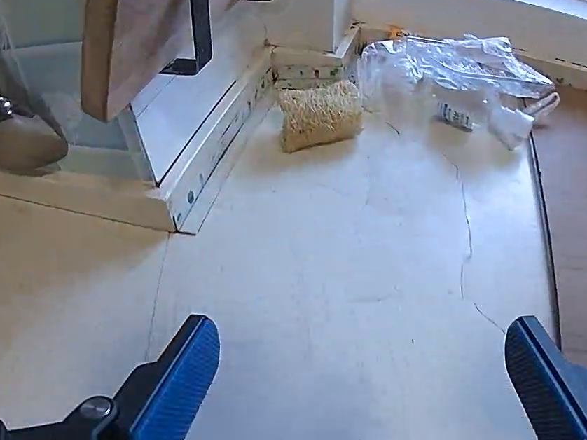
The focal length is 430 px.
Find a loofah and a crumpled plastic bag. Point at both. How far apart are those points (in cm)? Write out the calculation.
Loofah: pixel (321, 116), depth ≈ 42.0 cm
Crumpled plastic bag: pixel (450, 78), depth ≈ 44.3 cm
Gap across the image ≈ 14.5 cm
Depth gap = 44.3 − 42.0 = 2.3 cm
Distance = √(gap across the image² + depth gap²) = √(14.5² + 2.3²) = 14.7 cm
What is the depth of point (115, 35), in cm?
18.1
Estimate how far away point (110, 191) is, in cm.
33.4
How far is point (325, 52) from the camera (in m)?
0.507
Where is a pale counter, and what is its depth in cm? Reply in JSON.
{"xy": [345, 239], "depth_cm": 36.0}
